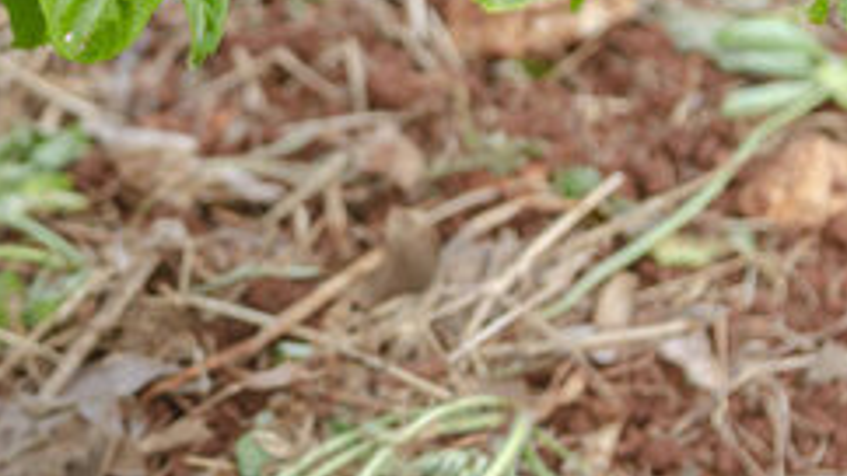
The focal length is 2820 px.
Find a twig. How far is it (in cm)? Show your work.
Pixel: (281, 323)
Endpoints: (148, 393), (386, 253)
Size in pixels = √((386 - 148)² + (393 - 253)²) = 276 px
Actual size ≈ 12.3 cm
Depth = focal length × actual size / size in pixels = 2820 × 12.3 / 276 = 125.7 cm
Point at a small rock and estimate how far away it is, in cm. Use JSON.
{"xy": [806, 183], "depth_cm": 128.8}
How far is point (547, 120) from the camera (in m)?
1.346
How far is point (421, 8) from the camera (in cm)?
143.0
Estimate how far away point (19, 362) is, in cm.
124.8
